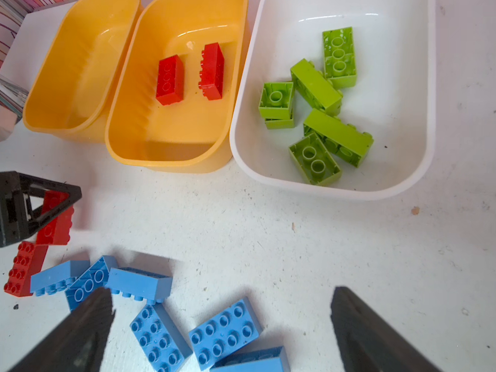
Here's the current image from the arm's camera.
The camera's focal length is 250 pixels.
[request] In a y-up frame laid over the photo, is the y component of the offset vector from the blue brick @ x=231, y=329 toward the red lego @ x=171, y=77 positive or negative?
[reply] Positive.
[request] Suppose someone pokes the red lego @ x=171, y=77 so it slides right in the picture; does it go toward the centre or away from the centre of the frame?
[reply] Toward the centre.
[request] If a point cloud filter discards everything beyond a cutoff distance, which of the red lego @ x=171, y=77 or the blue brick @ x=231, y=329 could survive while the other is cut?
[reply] The blue brick.
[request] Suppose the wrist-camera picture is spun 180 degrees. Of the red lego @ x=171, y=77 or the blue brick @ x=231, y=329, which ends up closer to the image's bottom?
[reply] The red lego.
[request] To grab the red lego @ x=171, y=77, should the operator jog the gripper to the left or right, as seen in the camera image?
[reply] Left.
